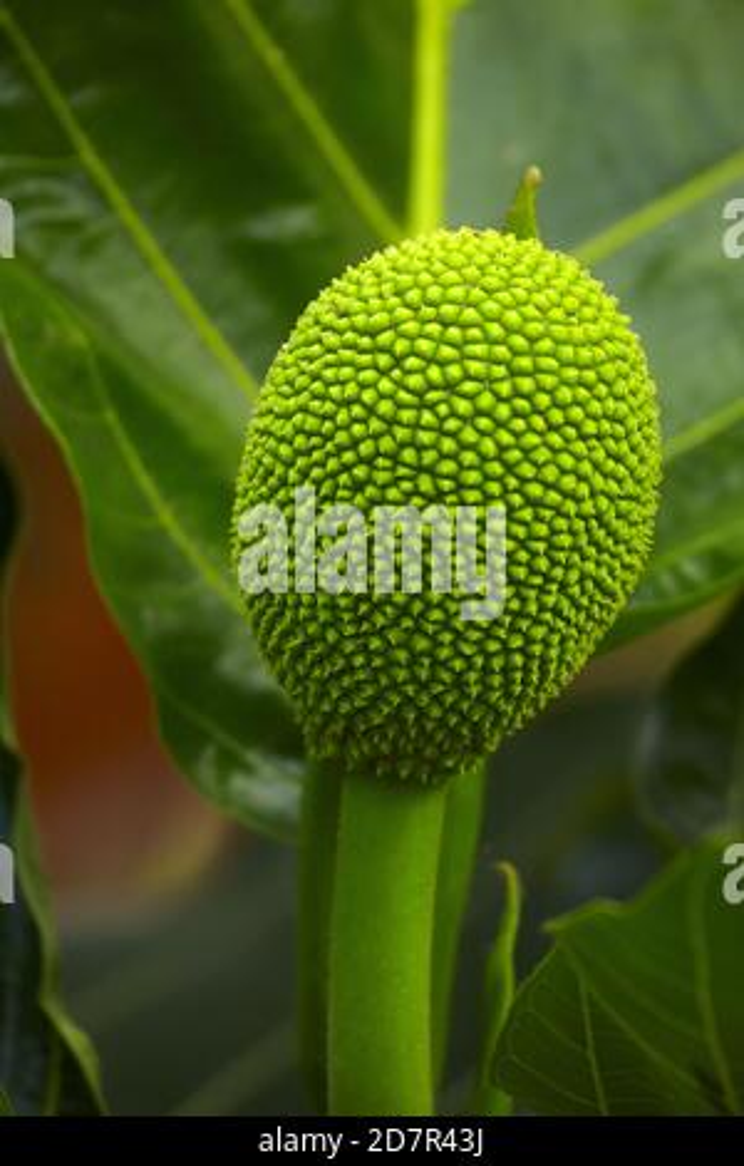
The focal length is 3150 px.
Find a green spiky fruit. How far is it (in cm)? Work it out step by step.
Pixel: (450, 437)
Endpoints: (400, 775), (504, 234)
Span in pixels = √((504 − 400)² + (775 − 234)²) = 551 px
Real span ≈ 11.3 cm
Depth = focal length × real span / span in pixels = 3150 × 11.3 / 551 = 64.6 cm
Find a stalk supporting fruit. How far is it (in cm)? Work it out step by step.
Pixel: (383, 948)
Endpoints: (378, 1112), (385, 785)
Span in pixels = √((385 − 378)² + (1112 − 785)²) = 327 px
Real span ≈ 7.0 cm
Depth = focal length × real span / span in pixels = 3150 × 7.0 / 327 = 67.4 cm
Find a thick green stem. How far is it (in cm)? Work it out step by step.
Pixel: (316, 924)
Endpoints: (313, 1107), (318, 767)
Span in pixels = √((318 − 313)² + (1107 − 767)²) = 340 px
Real span ≈ 7.7 cm
Depth = focal length × real span / span in pixels = 3150 × 7.7 / 340 = 71.3 cm
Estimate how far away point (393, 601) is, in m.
0.641
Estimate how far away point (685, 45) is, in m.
0.811
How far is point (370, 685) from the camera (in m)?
0.651
